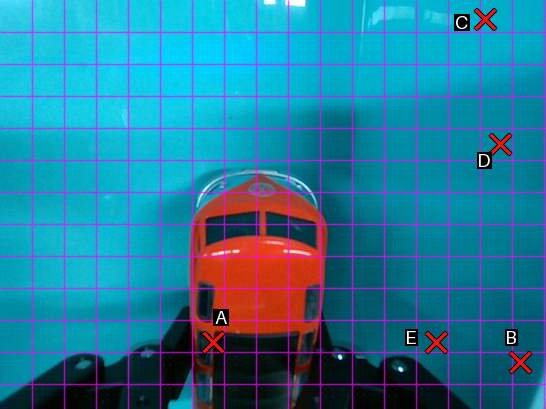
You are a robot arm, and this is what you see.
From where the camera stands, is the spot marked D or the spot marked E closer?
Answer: When the spot marked D and the spot marked E are compared by distance to the camera, the closer is the spot marked D.
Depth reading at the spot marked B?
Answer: The photo places the spot marked B at a depth of 10.5 cm.
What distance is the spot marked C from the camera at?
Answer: Measured from the camera, the spot marked C is 9.5 cm away.
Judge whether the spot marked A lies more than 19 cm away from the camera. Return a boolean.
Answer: False
